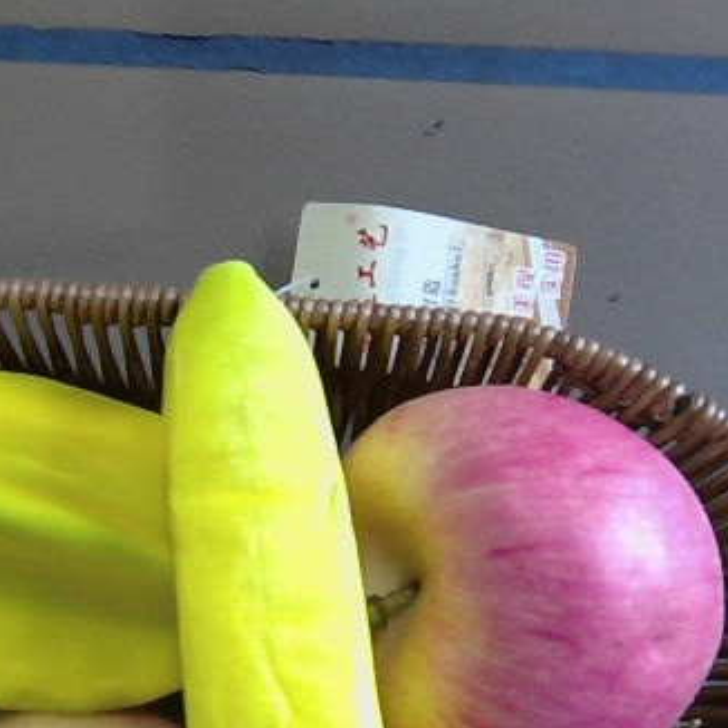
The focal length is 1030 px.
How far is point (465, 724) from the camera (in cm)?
18.5
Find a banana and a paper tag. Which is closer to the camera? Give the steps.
Banana: pixel (278, 673), depth: about 17.3 cm
Paper tag: pixel (358, 253), depth: about 26.1 cm
Depths: 17.3 < 26.1
Closer: banana
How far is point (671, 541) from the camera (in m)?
0.188
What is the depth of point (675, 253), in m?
0.268
